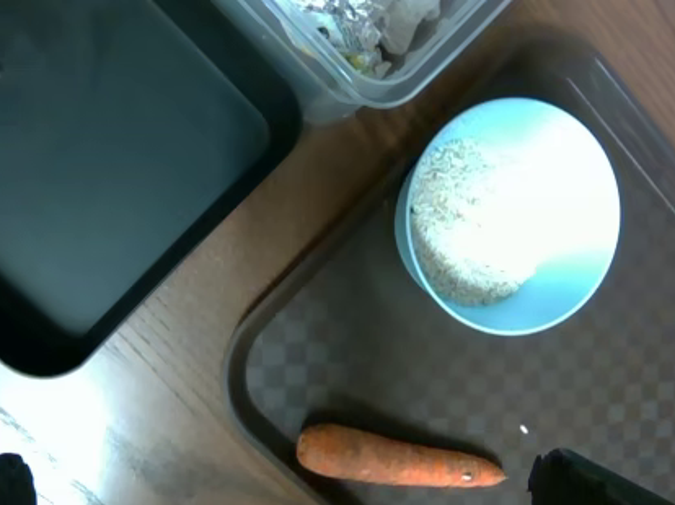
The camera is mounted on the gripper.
In terms of the image's left and right, which way does the carrot go to reach the black tray at (639,385)?
A. right B. left
-> A
Relative position in the image: is the small light blue bowl at (506,122) right or left of the carrot?
A. left B. right
-> B
Is the 44 mm opening of the gripper too small for the carrot?
A. Yes B. No
-> B
Select down or up: on screen, which way is the small light blue bowl at (506,122) from the carrot?
A. down B. up
-> B
In image coordinates, must the black tray at (639,385) move up or down to reach the small light blue bowl at (506,122)?
A. down B. up
-> B
